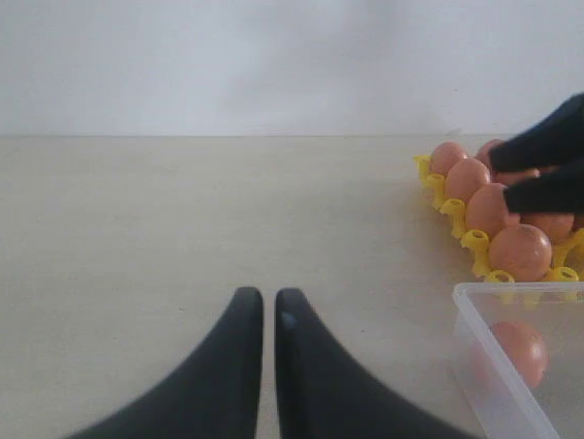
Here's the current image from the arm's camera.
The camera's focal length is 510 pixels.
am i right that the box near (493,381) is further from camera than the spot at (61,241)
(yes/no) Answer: No.
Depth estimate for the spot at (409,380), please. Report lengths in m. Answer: I'd say 0.323 meters.
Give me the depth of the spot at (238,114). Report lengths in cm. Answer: Maybe 59.4 centimeters.
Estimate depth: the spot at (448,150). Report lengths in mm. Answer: Estimated at 484 millimeters.
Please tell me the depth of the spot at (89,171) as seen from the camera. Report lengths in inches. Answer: I'd say 20.5 inches.
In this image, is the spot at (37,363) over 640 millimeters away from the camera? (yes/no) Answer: No.
